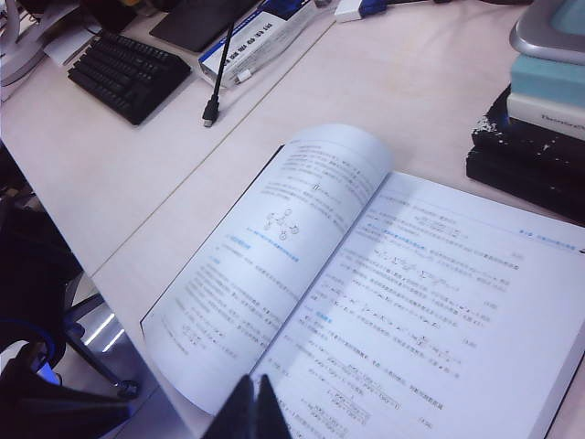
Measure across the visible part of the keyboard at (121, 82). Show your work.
Actual size ≈ 13.4 cm
Edge pixels: (105, 104), (148, 46)
Size in pixels = √((148 − 105)² + (104 − 46)²) = 72 px
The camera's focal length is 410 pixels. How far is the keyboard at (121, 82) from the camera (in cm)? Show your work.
Depth = focal length × actual size ÷ size in pixels = 410 × 13.4 ÷ 72 = 76.3 cm
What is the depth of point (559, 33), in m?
0.288
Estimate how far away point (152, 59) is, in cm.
73.2
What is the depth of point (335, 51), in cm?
57.2
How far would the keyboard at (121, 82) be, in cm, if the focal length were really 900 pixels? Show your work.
Depth = focal length × actual size ÷ size in pixels = 900 × 13.4 ÷ 72 = 167.5 cm
